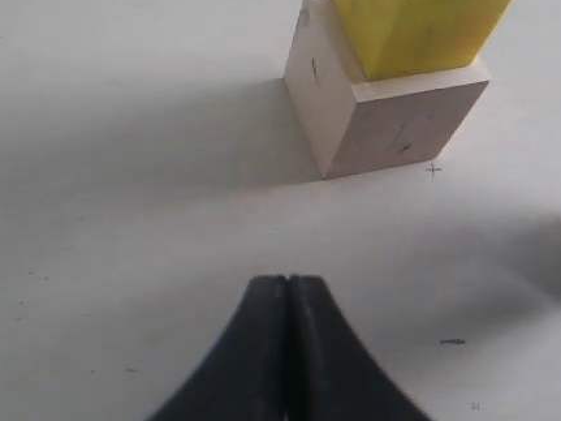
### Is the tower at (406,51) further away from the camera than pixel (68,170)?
no

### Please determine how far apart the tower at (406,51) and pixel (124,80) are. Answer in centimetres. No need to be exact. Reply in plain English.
Straight line: 18 cm.

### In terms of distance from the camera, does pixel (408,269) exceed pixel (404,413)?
yes

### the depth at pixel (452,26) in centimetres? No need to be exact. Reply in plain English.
I'd say 30 cm.

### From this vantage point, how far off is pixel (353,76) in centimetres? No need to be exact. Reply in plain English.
Estimated at 32 cm.

